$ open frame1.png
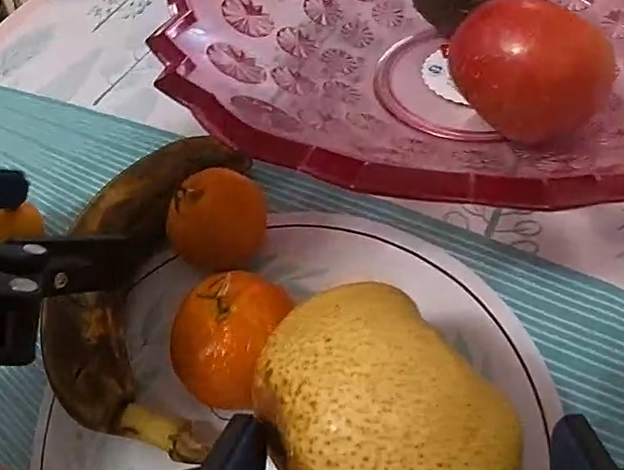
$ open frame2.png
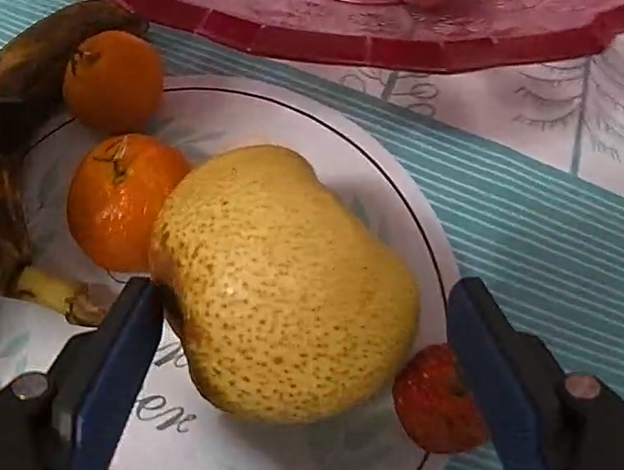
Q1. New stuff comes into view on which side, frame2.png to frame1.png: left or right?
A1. Left.

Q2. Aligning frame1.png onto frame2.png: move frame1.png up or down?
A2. Up.

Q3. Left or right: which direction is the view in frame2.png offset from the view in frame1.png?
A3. Right.

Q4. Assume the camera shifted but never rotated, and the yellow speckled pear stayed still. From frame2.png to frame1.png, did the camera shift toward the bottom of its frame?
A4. No.

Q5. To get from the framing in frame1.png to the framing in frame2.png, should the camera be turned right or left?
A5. Right.

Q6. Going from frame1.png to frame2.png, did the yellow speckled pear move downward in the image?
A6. No.

